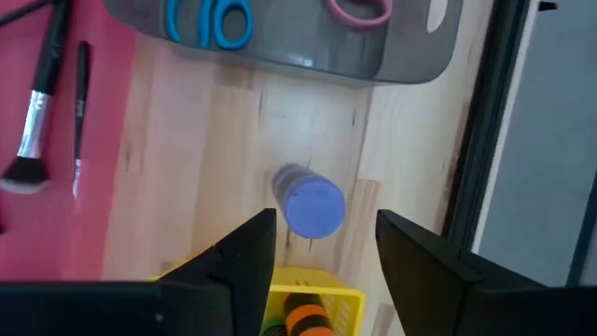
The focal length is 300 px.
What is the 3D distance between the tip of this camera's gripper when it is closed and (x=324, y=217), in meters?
0.052

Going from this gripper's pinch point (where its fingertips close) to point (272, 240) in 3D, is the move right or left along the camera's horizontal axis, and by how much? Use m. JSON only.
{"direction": "left", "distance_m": 0.019}

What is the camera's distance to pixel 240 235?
3.24 inches

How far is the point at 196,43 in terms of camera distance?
0.742 feet

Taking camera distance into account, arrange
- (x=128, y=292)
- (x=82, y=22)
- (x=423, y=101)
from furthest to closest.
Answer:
1. (x=423, y=101)
2. (x=82, y=22)
3. (x=128, y=292)

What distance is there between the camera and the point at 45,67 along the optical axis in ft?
0.671

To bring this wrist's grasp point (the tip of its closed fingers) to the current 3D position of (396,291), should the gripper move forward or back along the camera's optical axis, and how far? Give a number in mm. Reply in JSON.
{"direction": "back", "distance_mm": 22}

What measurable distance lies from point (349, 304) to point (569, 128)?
168.4cm

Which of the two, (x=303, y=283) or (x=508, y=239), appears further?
(x=508, y=239)

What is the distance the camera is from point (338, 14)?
0.777ft

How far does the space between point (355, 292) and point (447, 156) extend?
153mm

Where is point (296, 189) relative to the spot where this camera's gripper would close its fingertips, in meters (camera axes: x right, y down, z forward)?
(-0.012, -0.008, 0.049)

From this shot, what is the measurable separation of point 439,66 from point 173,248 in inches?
9.26

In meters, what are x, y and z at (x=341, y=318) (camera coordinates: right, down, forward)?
(0.034, 0.116, 0.236)

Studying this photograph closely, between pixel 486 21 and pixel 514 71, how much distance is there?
0.051 meters

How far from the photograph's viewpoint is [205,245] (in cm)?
25.2

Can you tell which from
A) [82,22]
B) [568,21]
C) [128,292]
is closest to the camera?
[128,292]

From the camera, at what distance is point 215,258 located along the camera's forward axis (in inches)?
2.72

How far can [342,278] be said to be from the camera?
0.910 feet

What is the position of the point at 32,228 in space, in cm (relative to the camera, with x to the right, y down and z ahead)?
(-20.0, 4.4, 22.5)

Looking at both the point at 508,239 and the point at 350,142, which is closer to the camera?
the point at 350,142

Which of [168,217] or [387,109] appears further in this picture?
[387,109]

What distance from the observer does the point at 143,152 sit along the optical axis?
0.769 ft

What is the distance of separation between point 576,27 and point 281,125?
1.732m

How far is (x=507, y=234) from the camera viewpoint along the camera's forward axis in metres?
1.385

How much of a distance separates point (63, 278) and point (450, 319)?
0.280m

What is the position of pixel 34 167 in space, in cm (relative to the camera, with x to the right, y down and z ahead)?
(-18.5, -0.2, 21.1)
